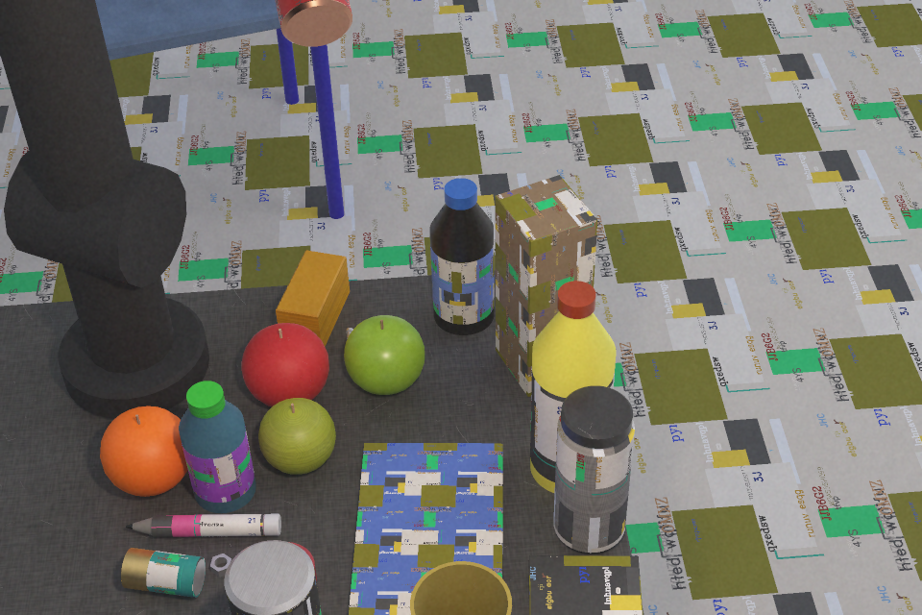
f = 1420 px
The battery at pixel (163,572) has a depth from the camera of 115cm.
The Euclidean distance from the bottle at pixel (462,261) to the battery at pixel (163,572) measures 39cm.
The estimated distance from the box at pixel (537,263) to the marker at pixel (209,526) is 35cm.
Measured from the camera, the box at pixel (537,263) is 121cm away.
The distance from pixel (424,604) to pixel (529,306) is 29cm.
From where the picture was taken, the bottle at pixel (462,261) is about 131cm away.
